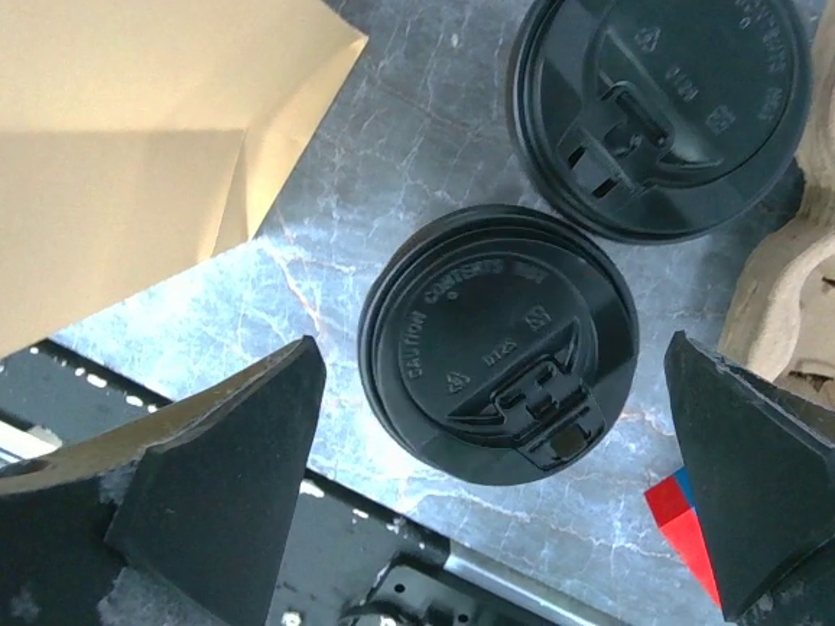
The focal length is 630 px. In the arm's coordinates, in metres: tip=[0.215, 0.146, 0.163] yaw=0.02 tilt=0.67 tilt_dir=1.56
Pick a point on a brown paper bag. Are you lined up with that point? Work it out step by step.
Brown paper bag: pixel (122, 62)
Spot straight below the gripper: (491, 311)
Gap right in the image ≈ -0.078 m
Gap up in the image ≈ 0.066 m
Image right, in the arm's axes = (cos(yaw), sin(yaw)) = (cos(0.02), sin(0.02)) = (1.000, 0.020)
Image up, in the arm's axes = (-sin(yaw), cos(yaw)) = (-0.020, 1.000)
Move = gap right * image right + gap up * image up = -0.078 * (1.000, 0.020) + 0.066 * (-0.020, 1.000) = (-0.079, 0.064) m
Goal = tip + move = (0.215, 0.146) + (-0.079, 0.064) = (0.136, 0.210) m
Distance to move = sqrt((-0.079)^2 + 0.064^2) = 0.102 m
Lined up (within 0.02 m)? 0.102 >= 0.02, so no
